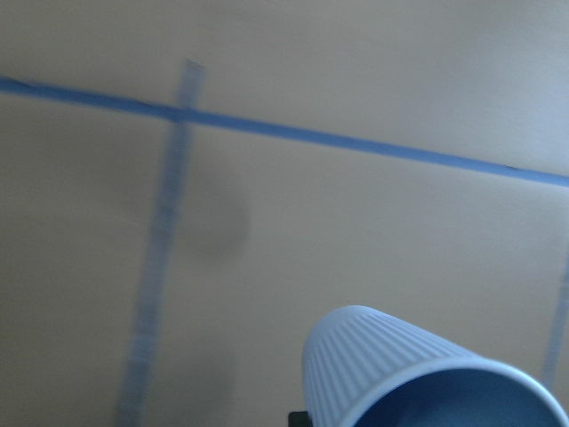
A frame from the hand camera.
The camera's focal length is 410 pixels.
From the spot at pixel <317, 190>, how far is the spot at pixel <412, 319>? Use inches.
~5.7 inches
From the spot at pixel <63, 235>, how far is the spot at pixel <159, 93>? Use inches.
~4.5 inches
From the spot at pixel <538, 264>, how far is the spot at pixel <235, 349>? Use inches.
~11.9 inches
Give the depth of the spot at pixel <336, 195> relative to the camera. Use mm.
~330 millimetres
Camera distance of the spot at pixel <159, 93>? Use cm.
~28.3 centimetres
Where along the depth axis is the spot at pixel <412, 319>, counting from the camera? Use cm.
~36.3 centimetres
